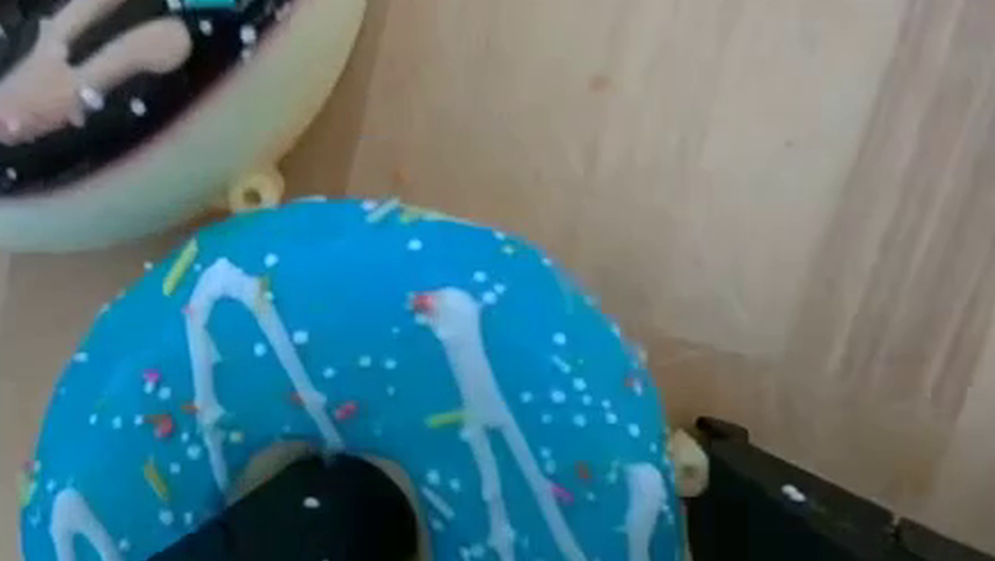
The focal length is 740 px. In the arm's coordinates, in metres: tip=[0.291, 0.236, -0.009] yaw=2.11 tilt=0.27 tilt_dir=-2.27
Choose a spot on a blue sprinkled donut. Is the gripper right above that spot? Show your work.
Blue sprinkled donut: pixel (364, 438)
Where the gripper would land: (529, 449)
Gap right in the image ~ -0.019 m
Gap up in the image ~ 0.008 m
Image right, in the arm's axes = (cos(yaw), sin(yaw)) = (cos(2.11), sin(2.11)) = (-0.513, 0.858)
Image up, in the arm's axes = (-sin(yaw), cos(yaw)) = (-0.858, -0.513)
Move = gap right * image right + gap up * image up = -0.019 * (-0.513, 0.858) + 0.008 * (-0.858, -0.513) = (0.003, -0.020) m
Goal = tip + move = (0.291, 0.236) + (0.003, -0.020) = (0.294, 0.216) m
Distance to move = sqrt(0.003**2 + (-0.020)**2) = 0.02022 m
Lined up (within 0.02 m)? 0.02022 >= 0.02, so no
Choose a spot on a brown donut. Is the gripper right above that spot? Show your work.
Brown donut: pixel (24, 49)
Where the gripper would land: (529, 449)
Gap right in the image ~ -0.054 m
Gap up in the image ~ 0.050 m
Image right, in the arm's axes = (cos(yaw), sin(yaw)) = (cos(2.11), sin(2.11)) = (-0.513, 0.858)
Image up, in the arm's axes = (-sin(yaw), cos(yaw)) = (-0.858, -0.513)
Move = gap right * image right + gap up * image up = -0.054 * (-0.513, 0.858) + 0.050 * (-0.858, -0.513) = (-0.015, -0.072) m
Goal = tip + move = (0.291, 0.236) + (-0.015, -0.072) = (0.276, 0.164) m
Distance to move = sqrt((-0.015)**2 + (-0.072)**2) = 0.074 m
Lined up (within 0.02 m)? 0.074 >= 0.02, so no
